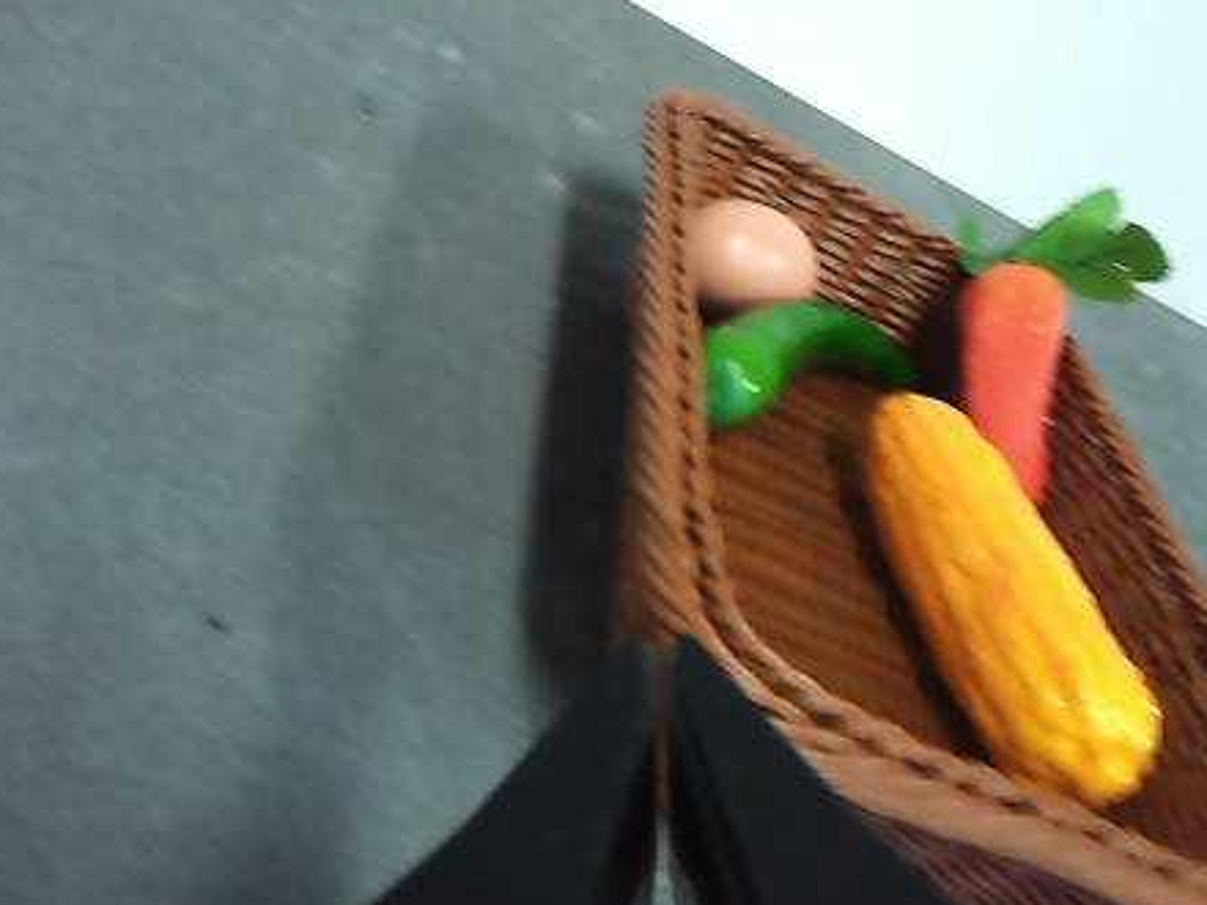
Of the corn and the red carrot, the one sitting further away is the red carrot.
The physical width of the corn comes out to 4 centimeters.
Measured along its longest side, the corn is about 13 centimeters.
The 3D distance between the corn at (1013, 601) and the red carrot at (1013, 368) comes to 13 centimeters.
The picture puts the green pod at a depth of 39 centimeters.
